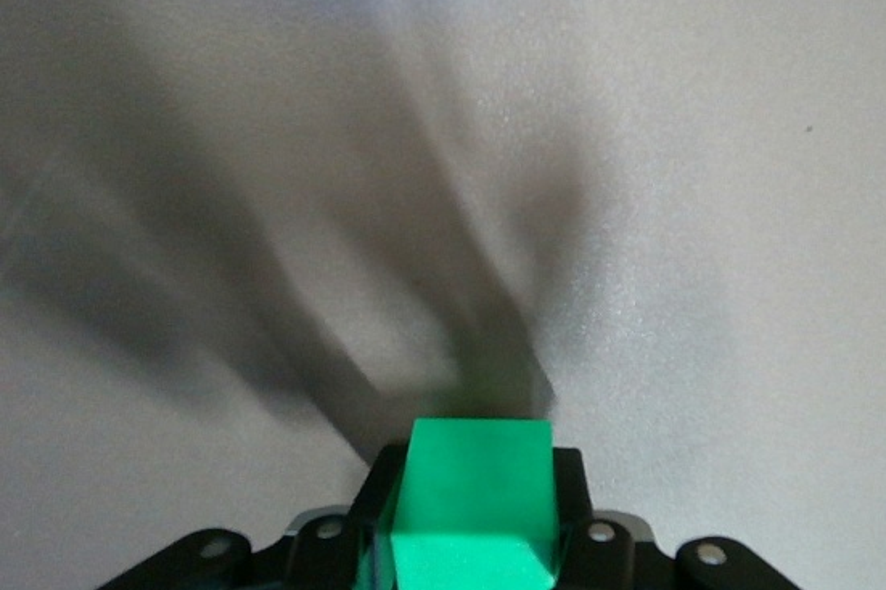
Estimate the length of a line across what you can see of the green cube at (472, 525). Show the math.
Physical size ≈ 3.3 cm
Edge pixels: (393, 524), (558, 527)
Apparent size = √((558 − 393)² + (527 − 524)²) = 165 px
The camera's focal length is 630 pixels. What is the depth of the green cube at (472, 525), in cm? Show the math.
Depth = focal length × physical size / apparent size = 630 × 3.3 / 165 = 12.6 cm
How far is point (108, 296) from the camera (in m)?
0.125
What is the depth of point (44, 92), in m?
0.104
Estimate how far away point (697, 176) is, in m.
0.129
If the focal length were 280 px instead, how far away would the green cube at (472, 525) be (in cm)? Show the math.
Depth = focal length × physical size / apparent size = 280 × 3.3 / 165 = 5.6 cm
